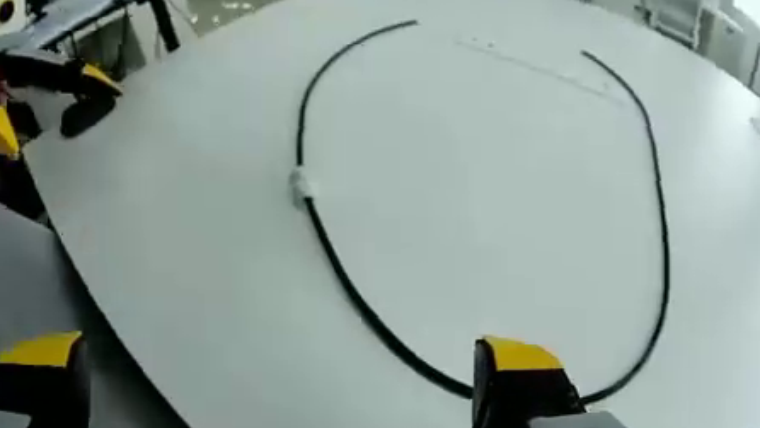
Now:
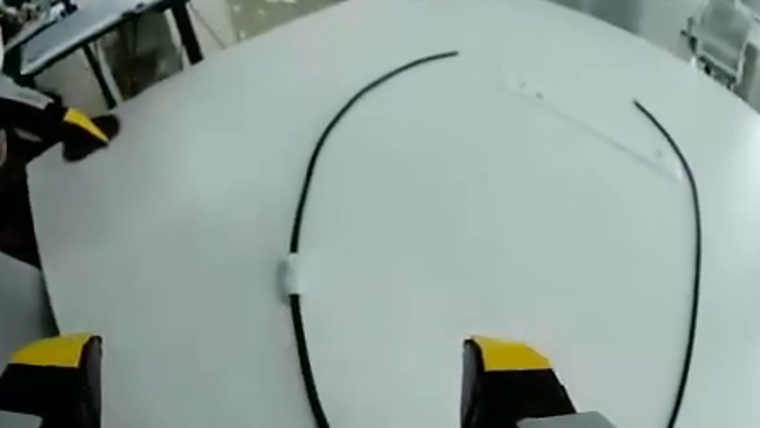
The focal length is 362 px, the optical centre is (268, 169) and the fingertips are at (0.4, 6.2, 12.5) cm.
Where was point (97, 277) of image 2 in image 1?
[112, 221]
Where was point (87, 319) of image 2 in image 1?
[108, 265]
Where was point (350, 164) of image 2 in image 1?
[337, 114]
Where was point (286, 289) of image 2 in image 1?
[300, 196]
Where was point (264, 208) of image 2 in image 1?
[266, 147]
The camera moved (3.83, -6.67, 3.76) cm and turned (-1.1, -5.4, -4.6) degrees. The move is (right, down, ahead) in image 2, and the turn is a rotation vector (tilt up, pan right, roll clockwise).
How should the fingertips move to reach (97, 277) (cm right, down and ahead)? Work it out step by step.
Match in image 1: (112, 221)
Lens distortion: too large to triangulate
Estimated depth ≈ 30.7 cm
Right of the camera ≈ -16.3 cm
Down from the camera ≈ 10.3 cm
Offset = (right, down, depth) − fingertips = (-16.3, 10.3, 30.7) − (0.4, 6.2, 12.5) = (-16.7, 4.1, 18.2) cm
Between the fingers? no
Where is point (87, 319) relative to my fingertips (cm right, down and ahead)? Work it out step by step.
Match in image 1: (108, 265)
Lens distortion: too large to triangulate
Estimated depth ≈ 27.1 cm
Right of the camera ≈ -16.0 cm
Down from the camera ≈ 13.3 cm
Offset = (right, down, depth) − fingertips = (-16.0, 13.3, 27.1) − (0.4, 6.2, 12.5) = (-16.4, 7.1, 14.6) cm
Between the fingers? no
